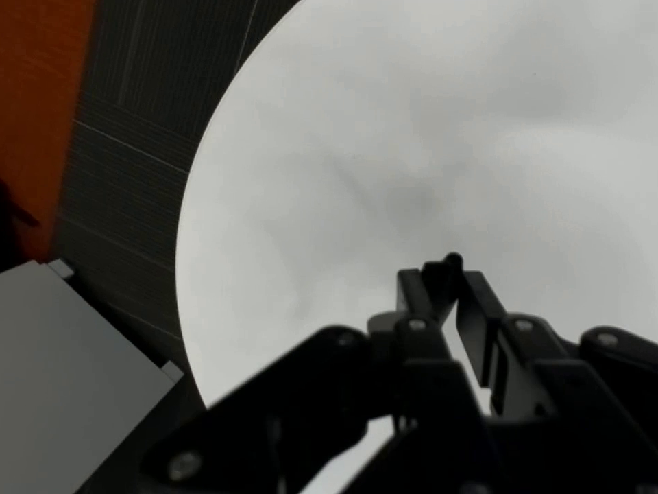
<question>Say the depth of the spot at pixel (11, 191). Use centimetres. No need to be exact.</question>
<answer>135 centimetres</answer>
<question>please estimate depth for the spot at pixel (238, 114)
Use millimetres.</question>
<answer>383 millimetres</answer>
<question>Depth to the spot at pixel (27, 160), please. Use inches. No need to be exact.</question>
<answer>52 inches</answer>
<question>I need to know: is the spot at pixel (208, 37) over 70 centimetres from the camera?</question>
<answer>Yes</answer>
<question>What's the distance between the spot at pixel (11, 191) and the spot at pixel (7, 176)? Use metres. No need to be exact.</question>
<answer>0.04 metres</answer>
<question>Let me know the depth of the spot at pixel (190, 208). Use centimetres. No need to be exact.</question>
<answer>42 centimetres</answer>
